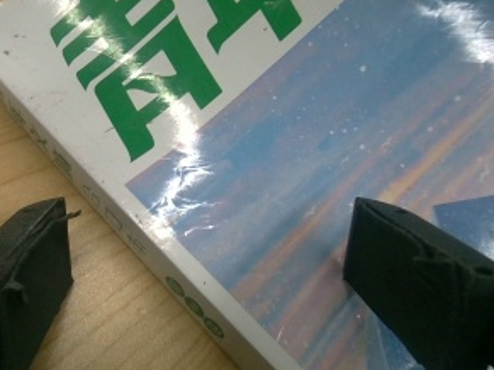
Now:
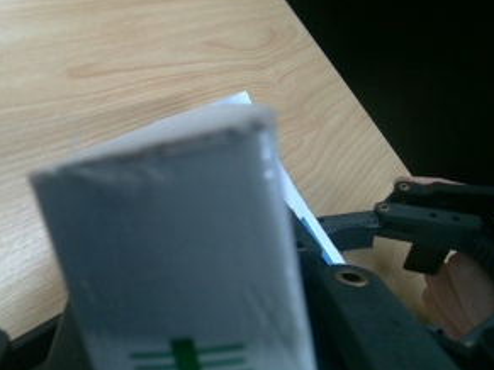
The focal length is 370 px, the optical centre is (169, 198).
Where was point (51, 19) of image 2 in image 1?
out of view
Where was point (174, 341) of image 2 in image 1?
moved
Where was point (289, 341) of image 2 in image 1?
moved
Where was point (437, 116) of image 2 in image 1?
out of view
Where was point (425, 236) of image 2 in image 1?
moved
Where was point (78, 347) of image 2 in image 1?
on the gripper
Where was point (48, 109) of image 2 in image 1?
out of view
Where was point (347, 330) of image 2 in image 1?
on the gripper
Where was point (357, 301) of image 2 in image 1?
on the gripper
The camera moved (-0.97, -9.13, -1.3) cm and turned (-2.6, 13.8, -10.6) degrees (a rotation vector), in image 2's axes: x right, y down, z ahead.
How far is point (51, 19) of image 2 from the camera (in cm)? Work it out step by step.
In image 1: out of view, so can't triangulate
Estimated depth ≈ 19.3 cm
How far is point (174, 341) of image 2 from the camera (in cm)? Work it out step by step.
In image 1: it moved, so can't triangulate
Estimated depth ≈ 5.0 cm
